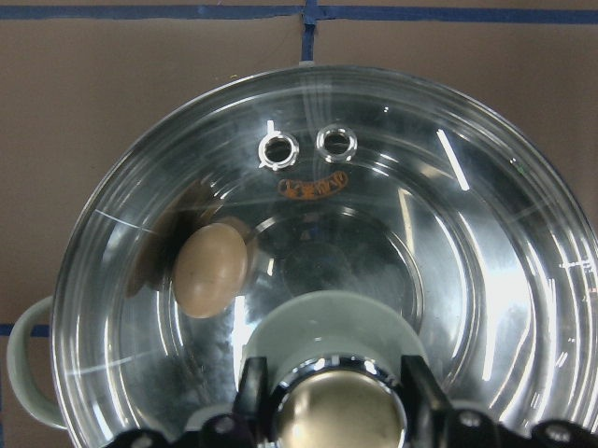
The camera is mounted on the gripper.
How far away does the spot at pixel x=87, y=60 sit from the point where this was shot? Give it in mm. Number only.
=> 310
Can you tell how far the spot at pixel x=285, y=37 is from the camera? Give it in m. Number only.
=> 0.307
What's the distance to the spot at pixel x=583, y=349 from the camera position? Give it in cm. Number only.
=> 19.6
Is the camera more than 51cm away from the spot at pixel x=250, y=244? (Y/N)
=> N.
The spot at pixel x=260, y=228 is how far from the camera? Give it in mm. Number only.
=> 280
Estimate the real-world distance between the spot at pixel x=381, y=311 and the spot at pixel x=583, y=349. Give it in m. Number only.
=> 0.104
